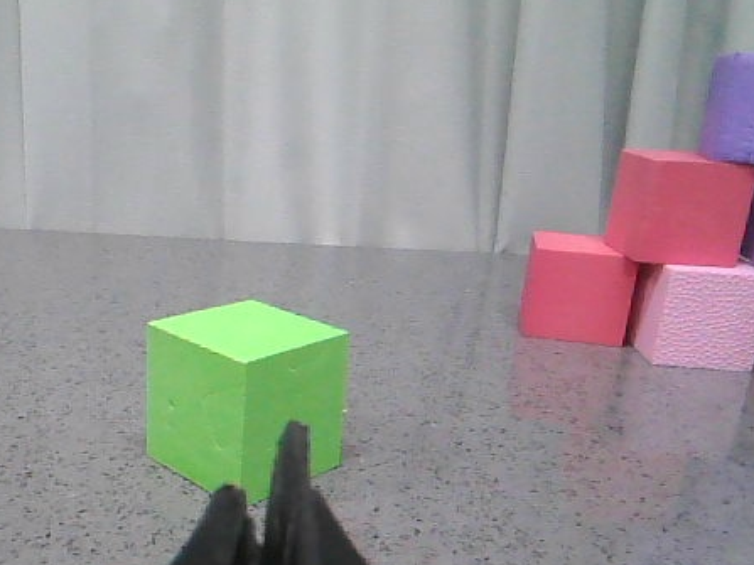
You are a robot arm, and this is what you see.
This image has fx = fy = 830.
Width of the bright green foam cube greater than 20cm? (Y/N) N
camera to the bright green foam cube distance pls 31cm
